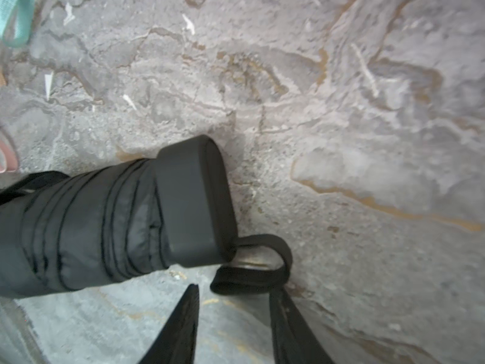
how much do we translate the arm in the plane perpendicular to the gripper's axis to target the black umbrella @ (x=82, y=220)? The move is 7.5 centimeters left and 2.7 centimeters up.
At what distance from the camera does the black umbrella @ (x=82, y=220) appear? The depth is 9.9 centimeters.
